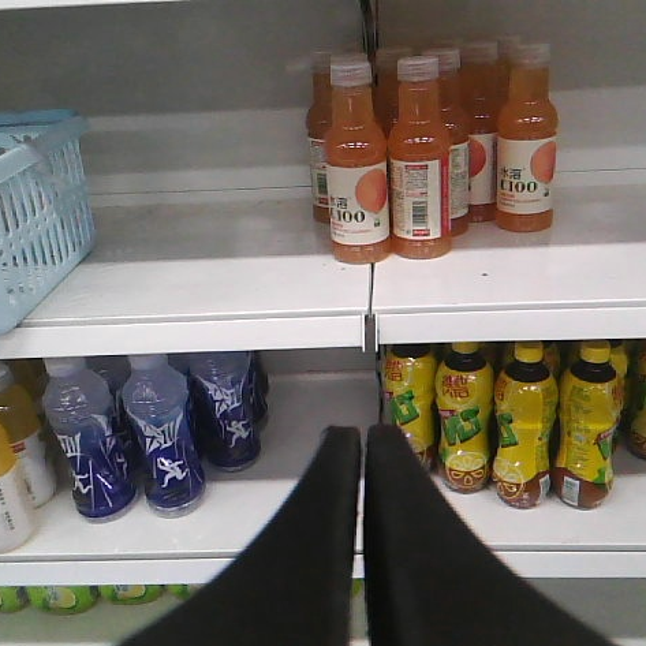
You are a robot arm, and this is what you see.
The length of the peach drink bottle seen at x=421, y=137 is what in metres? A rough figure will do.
I'd say 0.20 m.
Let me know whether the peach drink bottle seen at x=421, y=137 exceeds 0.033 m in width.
Yes.
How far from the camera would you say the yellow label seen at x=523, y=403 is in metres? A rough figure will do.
Looks like 0.72 m.
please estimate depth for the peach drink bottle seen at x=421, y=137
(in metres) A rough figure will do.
I'd say 0.66 m.
